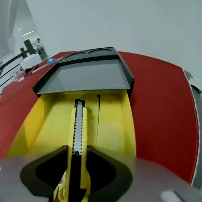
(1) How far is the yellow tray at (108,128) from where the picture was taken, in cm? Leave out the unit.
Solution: 14.7
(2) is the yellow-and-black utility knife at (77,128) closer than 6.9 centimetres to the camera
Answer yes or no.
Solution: No.
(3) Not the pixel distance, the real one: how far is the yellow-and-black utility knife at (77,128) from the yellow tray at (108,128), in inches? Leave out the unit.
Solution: 2.5
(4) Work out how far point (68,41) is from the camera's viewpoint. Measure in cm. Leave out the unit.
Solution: 67.7
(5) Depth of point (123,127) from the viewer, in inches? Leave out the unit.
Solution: 5.8
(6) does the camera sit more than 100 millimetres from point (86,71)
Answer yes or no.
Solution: Yes.
